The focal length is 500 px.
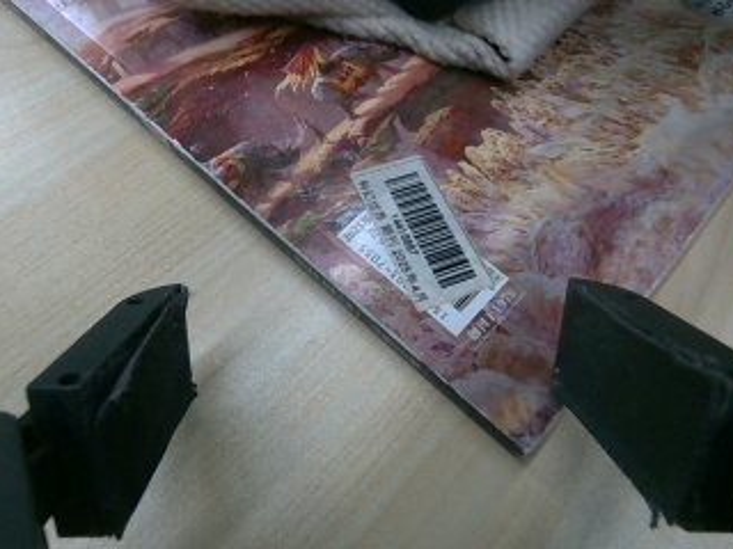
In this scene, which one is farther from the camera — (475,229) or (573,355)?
(475,229)

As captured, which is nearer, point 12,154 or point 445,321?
point 445,321

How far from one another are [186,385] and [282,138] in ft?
0.223

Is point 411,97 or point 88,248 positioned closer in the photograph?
point 88,248

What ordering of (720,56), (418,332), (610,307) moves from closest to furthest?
1. (610,307)
2. (418,332)
3. (720,56)

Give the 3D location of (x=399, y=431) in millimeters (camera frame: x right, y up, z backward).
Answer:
(7, -33, -105)

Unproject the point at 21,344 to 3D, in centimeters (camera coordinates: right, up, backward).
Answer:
(-7.8, -1.6, -10.7)

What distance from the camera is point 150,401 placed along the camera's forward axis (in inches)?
2.90

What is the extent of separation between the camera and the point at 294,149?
0.128 metres

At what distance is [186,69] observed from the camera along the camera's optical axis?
14.0cm

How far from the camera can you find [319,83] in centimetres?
14.1

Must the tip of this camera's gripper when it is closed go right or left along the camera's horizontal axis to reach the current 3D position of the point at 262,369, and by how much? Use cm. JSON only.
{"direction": "left", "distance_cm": 2.5}

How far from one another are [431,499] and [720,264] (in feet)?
0.305

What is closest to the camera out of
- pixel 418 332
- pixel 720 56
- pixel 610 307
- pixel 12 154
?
pixel 610 307

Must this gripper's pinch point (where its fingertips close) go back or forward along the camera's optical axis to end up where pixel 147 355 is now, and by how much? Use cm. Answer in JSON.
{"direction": "back", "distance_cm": 4.1}

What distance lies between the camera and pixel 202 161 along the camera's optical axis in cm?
12.6

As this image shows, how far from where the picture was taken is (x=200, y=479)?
9.8 centimetres

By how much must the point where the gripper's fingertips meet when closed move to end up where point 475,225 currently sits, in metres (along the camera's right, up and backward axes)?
(0.024, 0.019, -0.007)

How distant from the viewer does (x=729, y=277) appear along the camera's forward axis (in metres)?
0.126

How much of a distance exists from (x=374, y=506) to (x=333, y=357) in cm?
3.1

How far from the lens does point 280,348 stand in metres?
0.111

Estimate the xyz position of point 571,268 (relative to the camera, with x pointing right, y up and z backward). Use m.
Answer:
(0.047, 0.001, -0.117)

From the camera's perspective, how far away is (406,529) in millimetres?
96

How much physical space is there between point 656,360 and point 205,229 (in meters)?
0.099

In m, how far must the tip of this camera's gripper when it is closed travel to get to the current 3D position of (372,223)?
0.021

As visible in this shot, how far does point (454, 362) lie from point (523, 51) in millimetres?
91

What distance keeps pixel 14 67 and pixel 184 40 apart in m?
0.055
